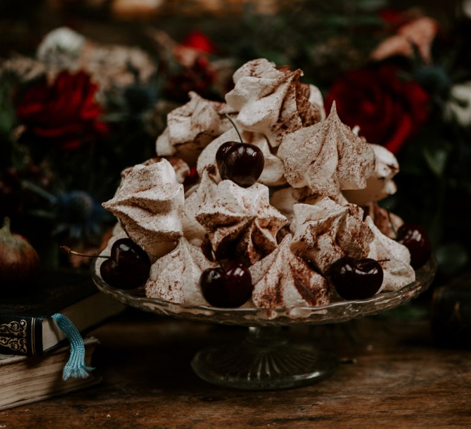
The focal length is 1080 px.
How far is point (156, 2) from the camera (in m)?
0.97
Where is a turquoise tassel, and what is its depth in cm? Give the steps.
Position in the image: (75, 350)
Edge pixels: (64, 315), (80, 377)
Apparent size = √((80 - 64)² + (377 - 315)²) = 64 px
Real size ≈ 3.6 cm
Depth = focal length · real size / apparent size = 1080 · 3.6 / 64 = 60.8 cm
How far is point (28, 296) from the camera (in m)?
0.63
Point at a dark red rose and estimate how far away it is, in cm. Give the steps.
Position in the image: (379, 105)
Edge pixels: (332, 87), (424, 121)
Apparent size = √((424 - 332)² + (121 - 87)²) = 98 px
Real size ≈ 6.5 cm
Depth = focal length · real size / apparent size = 1080 · 6.5 / 98 = 71.6 cm
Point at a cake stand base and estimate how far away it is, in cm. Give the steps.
Position in the image: (264, 363)
Edge pixels: (191, 363), (337, 363)
Apparent size = 337 - 191 = 146 px
Real size ≈ 8.8 cm
Depth = focal length · real size / apparent size = 1080 · 8.8 / 146 = 65.1 cm
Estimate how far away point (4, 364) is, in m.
0.59
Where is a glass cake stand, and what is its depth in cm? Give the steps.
Position in the image: (268, 334)
Edge pixels: (102, 290), (428, 285)
Apparent size = √((428 - 102)² + (290 - 285)²) = 326 px
Real size ≈ 19.1 cm
Depth = focal length · real size / apparent size = 1080 · 19.1 / 326 = 63.3 cm
